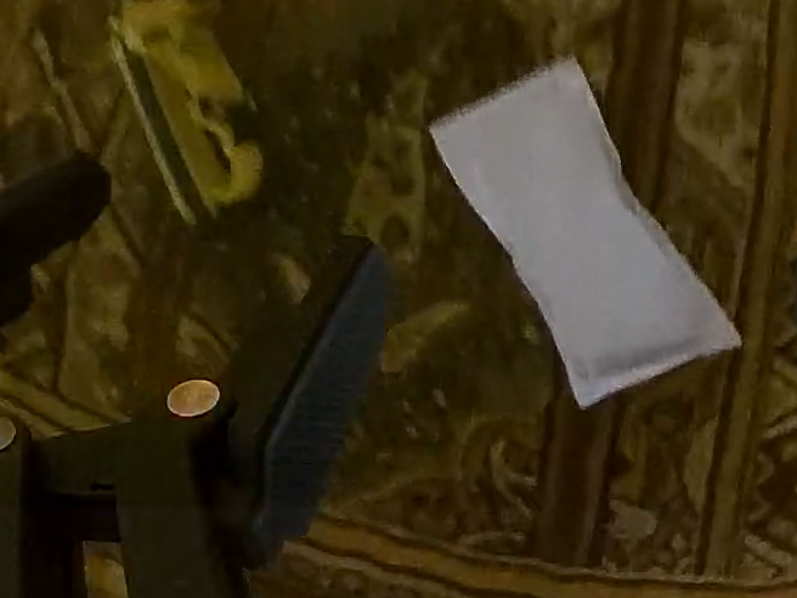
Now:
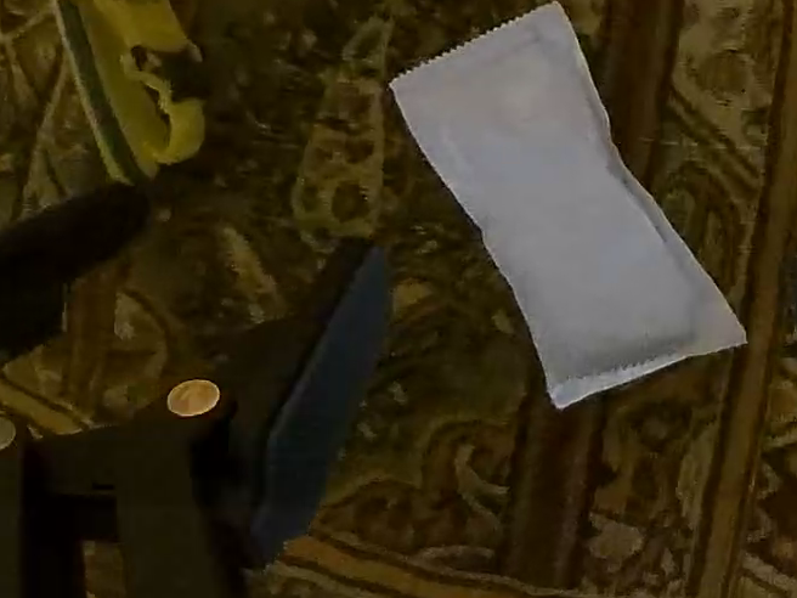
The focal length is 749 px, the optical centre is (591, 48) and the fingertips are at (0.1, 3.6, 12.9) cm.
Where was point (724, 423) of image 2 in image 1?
[724, 417]
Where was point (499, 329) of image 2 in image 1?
[527, 339]
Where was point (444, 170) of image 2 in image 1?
[476, 202]
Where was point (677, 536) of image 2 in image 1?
[685, 518]
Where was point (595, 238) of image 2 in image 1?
[609, 258]
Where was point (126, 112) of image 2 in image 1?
[192, 156]
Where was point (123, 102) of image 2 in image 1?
[188, 148]
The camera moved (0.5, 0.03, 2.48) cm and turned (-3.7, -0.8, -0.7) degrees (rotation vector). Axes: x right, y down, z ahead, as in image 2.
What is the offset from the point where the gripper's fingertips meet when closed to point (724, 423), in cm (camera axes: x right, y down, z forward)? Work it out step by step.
In image 1: (724, 417)
Lens distortion: significant, but it mostly cancels in the depth
Corrected for the turn = (724, 417) rotated by (3.7, 0.8, 0.7) degrees = (727, 361)
Disparity in y = 361 − 423 = -62 px
Pixels from centre = 361 − 48 = 313 px
Depth = (focal length × move down − pixels from centre × move ahead) / disparity = (749 × 0.03 − 313 × 2.48) / (-62) = (22.47 − 776.24) / (-62) = -753.77 / (-62) = 12.2 cm
Right of the camera ≈ 2.4 cm
Down from the camera ≈ 6.8 cm
From the fingertips = (right, down, depth) − fingertips = (2.4, 6.8, 12.2) − (0.1, 3.6, 12.9) = (2.3, 3.2, -0.7) cm
Would the fingertips close on that exact spot? no
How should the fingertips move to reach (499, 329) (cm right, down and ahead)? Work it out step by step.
In image 1: (527, 339)
Lens distortion: significant, but it mostly cancels in the depth
Corrected for the turn = (527, 339) rotated by (3.7, 0.8, 0.7) degrees = (536, 284)
Disparity in y = 284 − 329 = -45 px
Pixels from centre = 284 − 48 = 236 px
Depth = (focal length × move down − pixels from centre × move ahead) / disparity = (749 × 0.03 − 236 × 2.48) / (-45) = (22.47 − 585.28) / (-45) = -562.81 / (-45) = 12.5 cm
Right of the camera ≈ -1.6 cm
Down from the camera ≈ 5.0 cm
From the fingertips = (right, down, depth) − fingertips = (-1.6, 5.0, 12.5) − (0.1, 3.6, 12.9) = (-1.7, 1.4, -0.4) cm
Would the fingertips close on that exact spot? maybe
